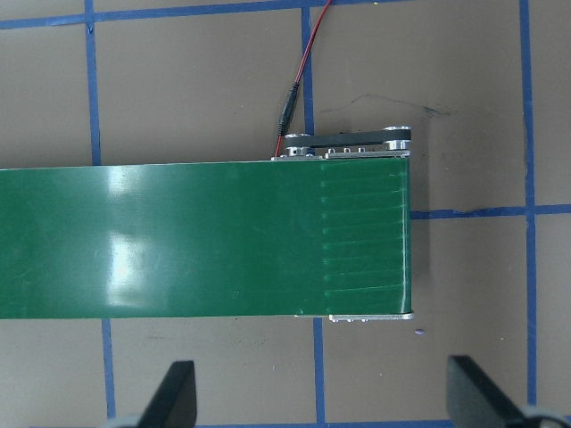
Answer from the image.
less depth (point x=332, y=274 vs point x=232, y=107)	point x=332, y=274
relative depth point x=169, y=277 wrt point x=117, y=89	-0.06 m
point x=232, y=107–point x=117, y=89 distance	0.13 m
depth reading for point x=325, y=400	0.47 m
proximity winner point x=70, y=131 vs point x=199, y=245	point x=199, y=245
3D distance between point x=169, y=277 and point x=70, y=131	0.21 m
